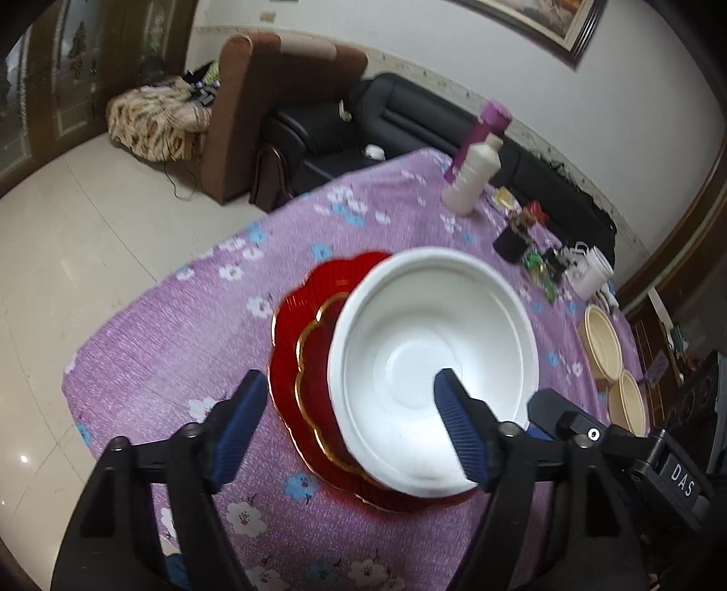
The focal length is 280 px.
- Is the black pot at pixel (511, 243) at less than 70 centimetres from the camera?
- yes
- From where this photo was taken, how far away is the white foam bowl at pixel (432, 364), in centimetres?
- 18.7 centimetres.
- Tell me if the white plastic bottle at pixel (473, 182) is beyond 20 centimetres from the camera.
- yes
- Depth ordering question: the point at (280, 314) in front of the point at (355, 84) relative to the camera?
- yes
